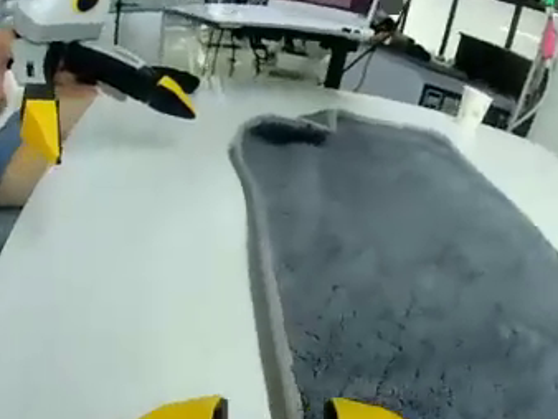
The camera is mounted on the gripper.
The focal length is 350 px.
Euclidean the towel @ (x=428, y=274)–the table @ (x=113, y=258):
20.1 centimeters.
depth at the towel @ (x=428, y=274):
21.6 centimeters.
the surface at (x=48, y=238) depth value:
19.1 centimeters.
